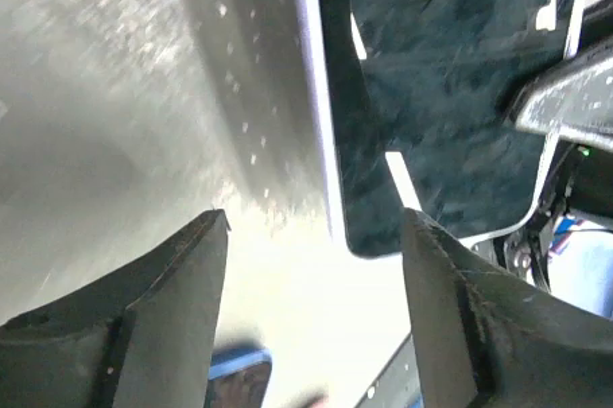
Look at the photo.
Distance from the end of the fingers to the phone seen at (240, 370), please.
8.4 cm

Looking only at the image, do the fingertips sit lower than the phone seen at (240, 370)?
no

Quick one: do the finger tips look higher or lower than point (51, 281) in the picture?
higher

